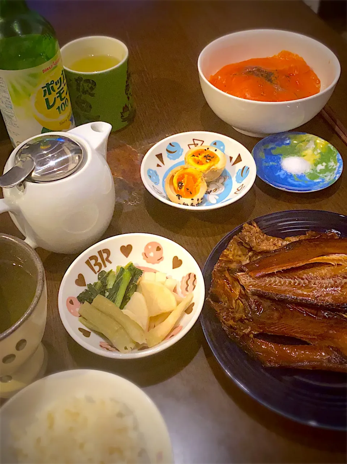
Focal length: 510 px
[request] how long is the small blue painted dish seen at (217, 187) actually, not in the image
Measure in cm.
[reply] I'd guess 12.4 cm.
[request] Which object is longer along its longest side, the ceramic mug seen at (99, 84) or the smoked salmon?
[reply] the smoked salmon
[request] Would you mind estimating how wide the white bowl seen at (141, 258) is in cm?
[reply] Around 13.0 cm, I'd say.
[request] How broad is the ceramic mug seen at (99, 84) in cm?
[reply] 6.9 cm wide.
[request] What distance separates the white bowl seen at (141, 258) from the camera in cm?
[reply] 48.2 cm.
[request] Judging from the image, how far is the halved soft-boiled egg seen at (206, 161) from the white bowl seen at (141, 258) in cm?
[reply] Close to 13.6 cm.
